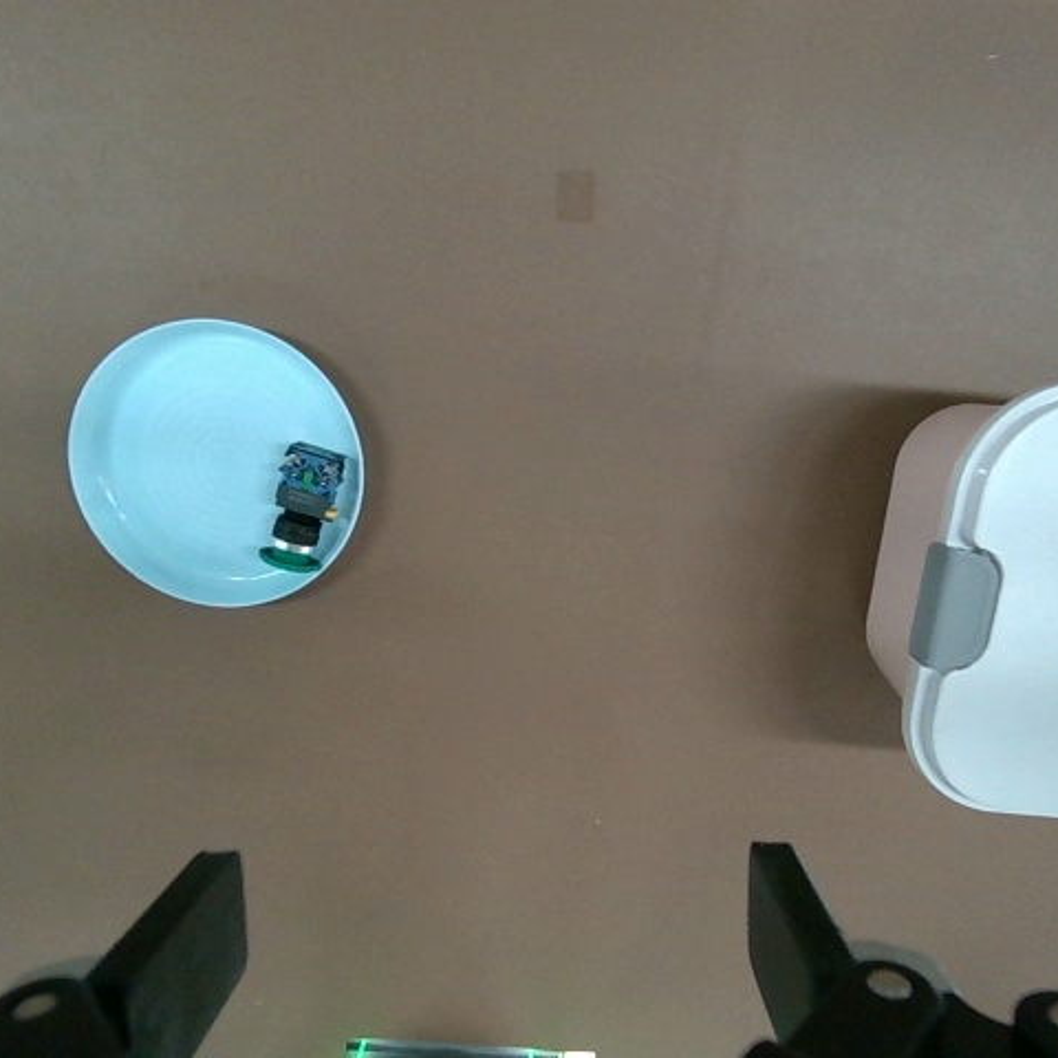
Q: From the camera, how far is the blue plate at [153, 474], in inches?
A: 21.7in
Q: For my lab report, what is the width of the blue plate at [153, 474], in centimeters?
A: 18.4cm
